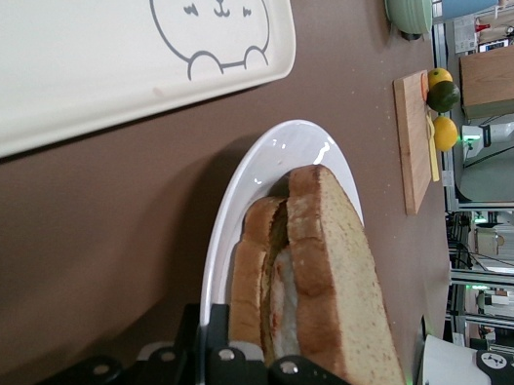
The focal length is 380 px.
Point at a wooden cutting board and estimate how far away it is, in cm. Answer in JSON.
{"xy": [412, 110], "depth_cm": 68.0}
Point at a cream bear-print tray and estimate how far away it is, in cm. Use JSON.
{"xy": [47, 43], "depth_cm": 12.5}
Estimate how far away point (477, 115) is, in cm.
251.4
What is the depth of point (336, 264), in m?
0.179
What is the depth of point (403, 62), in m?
0.709
